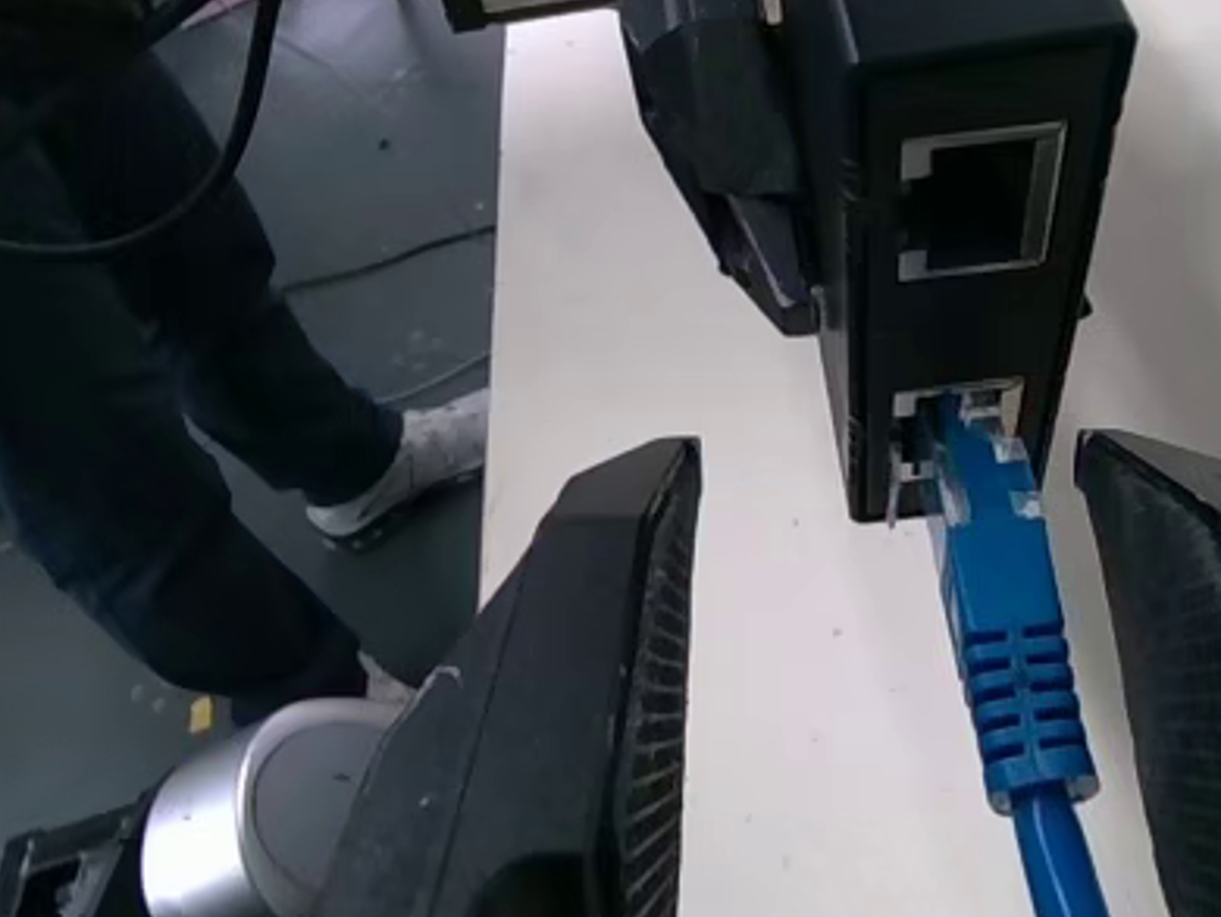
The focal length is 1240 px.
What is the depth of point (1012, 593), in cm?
11.0
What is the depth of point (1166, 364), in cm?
23.5
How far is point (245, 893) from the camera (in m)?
0.363
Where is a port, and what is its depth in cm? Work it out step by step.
Position in the image: (975, 189)
Endpoints: (899, 210), (1052, 195)
Size in the image = sqrt((1052 - 899)^2 + (210 - 195)^2) = 154 px
Real size: about 1.3 cm
Distance = focal length * real size / size in the image = 1240 * 1.3 / 154 = 10.5 cm
